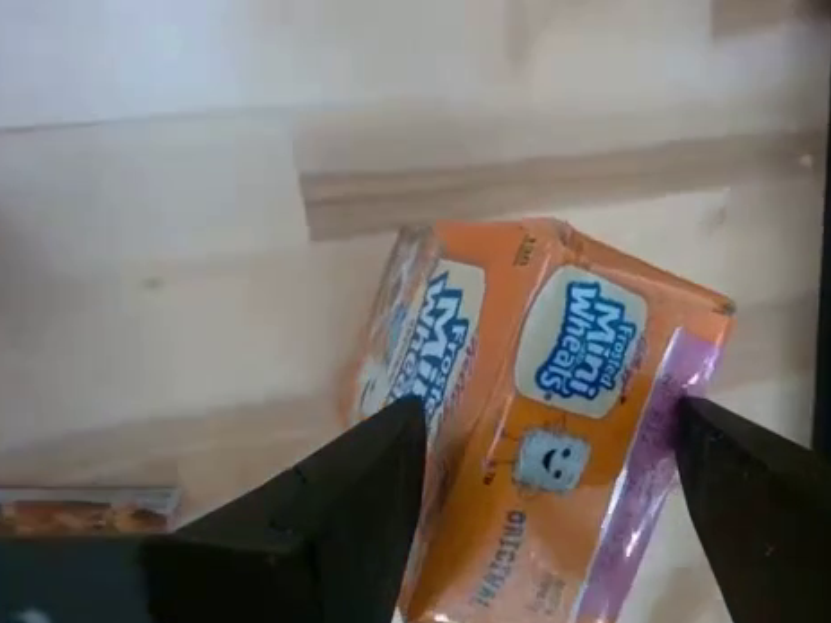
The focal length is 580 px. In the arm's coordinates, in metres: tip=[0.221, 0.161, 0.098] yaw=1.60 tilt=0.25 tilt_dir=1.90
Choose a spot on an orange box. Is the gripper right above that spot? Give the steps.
Orange box: pixel (548, 338)
Where the gripper would land: (552, 420)
Offset right in the image ≈ -0.003 m
Offset up in the image ≈ 0.019 m
Image right, in the arm's axes = (cos(yaw), sin(yaw)) = (cos(1.60), sin(1.60)) = (-0.029, 1.000)
Image up, in the arm's axes = (-sin(yaw), cos(yaw)) = (-1.000, -0.029)
Move = offset right * image right + offset up * image up = -0.003 * (-0.029, 1.000) + 0.019 * (-1.000, -0.029) = (-0.019, -0.004) m
Target = tip + move = (0.221, 0.161) + (-0.019, -0.004) = (0.202, 0.157) m
Length of the move = sqrt((-0.019)^2 + (-0.004)^2) = 0.019 m
Lined up (within 0.02 m)? 0.019 < 0.02, so yes
